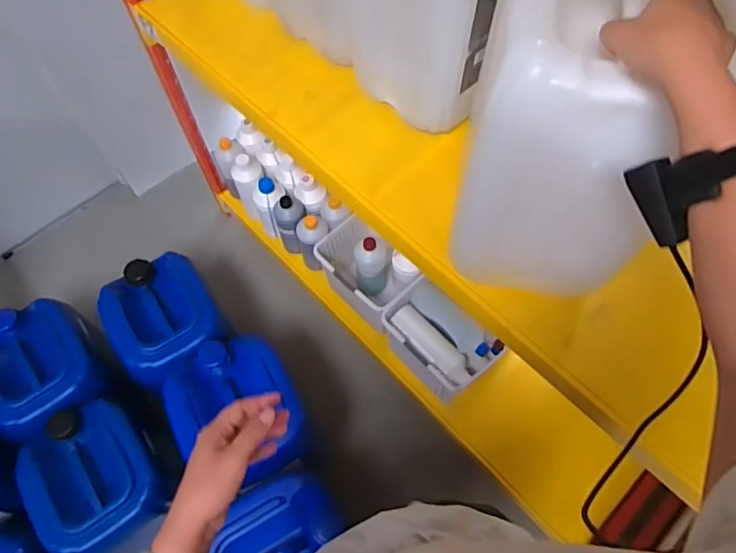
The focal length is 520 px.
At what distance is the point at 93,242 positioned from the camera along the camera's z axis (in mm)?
1912

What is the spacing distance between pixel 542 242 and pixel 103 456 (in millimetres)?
1033

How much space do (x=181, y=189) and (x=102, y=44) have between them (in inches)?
20.91

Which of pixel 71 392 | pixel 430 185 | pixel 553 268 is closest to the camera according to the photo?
pixel 553 268

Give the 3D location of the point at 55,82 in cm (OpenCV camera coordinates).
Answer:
(-99.5, -61.7, 166.8)

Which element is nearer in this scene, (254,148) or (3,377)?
(3,377)

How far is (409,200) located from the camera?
2.784ft

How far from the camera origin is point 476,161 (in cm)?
56.8

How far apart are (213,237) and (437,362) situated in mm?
1123

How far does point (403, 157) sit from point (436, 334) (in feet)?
1.838

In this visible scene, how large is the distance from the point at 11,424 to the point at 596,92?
4.308 ft

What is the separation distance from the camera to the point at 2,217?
1726 mm

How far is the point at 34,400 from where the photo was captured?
1.181m

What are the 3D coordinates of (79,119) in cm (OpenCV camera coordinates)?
(-97.2, -52.9, 176.3)

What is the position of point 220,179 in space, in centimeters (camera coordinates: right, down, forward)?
(-47.0, -31.0, 167.4)

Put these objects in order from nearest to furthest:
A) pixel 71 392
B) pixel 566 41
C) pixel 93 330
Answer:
pixel 566 41, pixel 71 392, pixel 93 330

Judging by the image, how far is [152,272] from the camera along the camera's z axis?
4.366ft

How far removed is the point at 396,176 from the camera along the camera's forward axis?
34.34 inches

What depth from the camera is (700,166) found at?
359 millimetres

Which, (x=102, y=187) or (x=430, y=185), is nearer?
(x=430, y=185)

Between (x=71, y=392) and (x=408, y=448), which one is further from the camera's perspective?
(x=408, y=448)

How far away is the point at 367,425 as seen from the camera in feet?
5.260

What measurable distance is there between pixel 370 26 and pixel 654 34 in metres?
0.502
